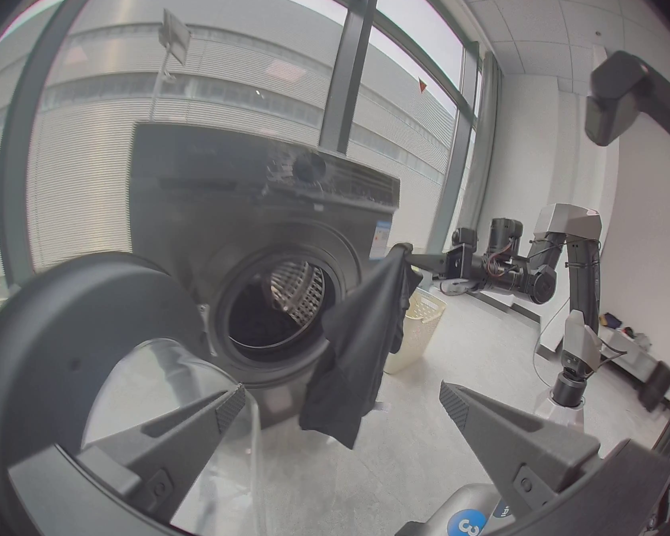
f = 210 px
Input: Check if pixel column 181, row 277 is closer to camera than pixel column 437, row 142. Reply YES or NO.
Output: YES.
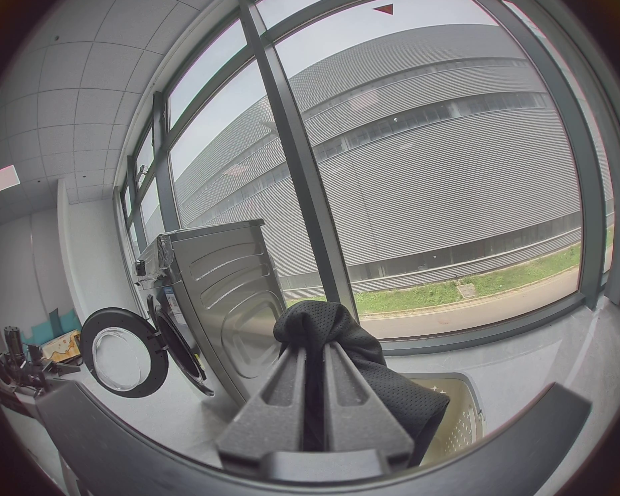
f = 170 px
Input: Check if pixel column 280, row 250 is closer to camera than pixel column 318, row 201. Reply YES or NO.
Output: NO.
